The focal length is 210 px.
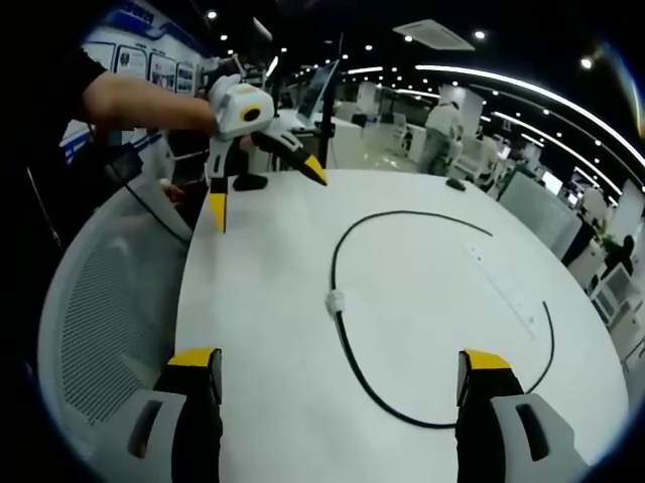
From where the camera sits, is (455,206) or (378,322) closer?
(378,322)

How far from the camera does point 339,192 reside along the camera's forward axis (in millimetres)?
582

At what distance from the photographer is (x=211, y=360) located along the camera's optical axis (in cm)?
8.4

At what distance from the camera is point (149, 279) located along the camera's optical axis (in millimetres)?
233

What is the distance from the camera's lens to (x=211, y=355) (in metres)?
0.09

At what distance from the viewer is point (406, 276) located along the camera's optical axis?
35.6cm

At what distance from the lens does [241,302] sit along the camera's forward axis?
0.910ft

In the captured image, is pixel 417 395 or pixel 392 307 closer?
pixel 417 395

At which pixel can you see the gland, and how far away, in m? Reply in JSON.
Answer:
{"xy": [335, 300], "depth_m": 0.283}

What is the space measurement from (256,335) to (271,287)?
82mm

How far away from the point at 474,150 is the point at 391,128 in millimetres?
2612

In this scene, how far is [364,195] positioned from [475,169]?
314.0cm

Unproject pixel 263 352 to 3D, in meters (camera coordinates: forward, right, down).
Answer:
(0.227, -0.080, 0.124)

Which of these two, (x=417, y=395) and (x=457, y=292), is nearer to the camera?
(x=417, y=395)

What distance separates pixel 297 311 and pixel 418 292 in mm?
198

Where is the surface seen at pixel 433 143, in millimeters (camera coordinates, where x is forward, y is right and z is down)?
(3201, 1884, -1946)

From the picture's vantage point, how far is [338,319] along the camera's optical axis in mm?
272

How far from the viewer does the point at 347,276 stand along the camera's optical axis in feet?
1.12
